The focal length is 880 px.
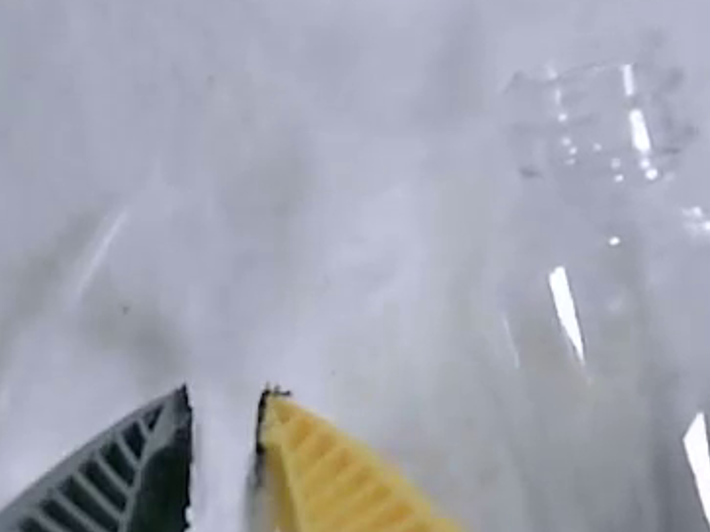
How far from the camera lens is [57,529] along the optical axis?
0.09m

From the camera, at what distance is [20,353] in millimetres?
124

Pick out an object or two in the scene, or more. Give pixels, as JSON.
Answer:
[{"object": "clear uncapped bottle", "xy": [640, 382]}]

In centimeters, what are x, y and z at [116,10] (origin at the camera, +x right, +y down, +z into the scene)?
(-3.2, -3.4, 11.6)

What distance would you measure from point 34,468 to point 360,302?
5.5cm

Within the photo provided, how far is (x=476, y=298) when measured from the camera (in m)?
0.14

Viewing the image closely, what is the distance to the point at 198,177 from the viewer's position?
0.12 metres

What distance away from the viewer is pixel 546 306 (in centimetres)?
13.8

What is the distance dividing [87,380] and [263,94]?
0.05m

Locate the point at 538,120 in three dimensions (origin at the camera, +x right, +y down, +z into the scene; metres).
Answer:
(0.026, -0.021, 0.131)

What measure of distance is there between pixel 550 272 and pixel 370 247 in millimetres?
28

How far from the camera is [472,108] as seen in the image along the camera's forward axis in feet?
0.42

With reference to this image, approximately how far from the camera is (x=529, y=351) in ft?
0.46

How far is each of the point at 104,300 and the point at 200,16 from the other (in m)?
0.04

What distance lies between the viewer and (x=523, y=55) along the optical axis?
129mm
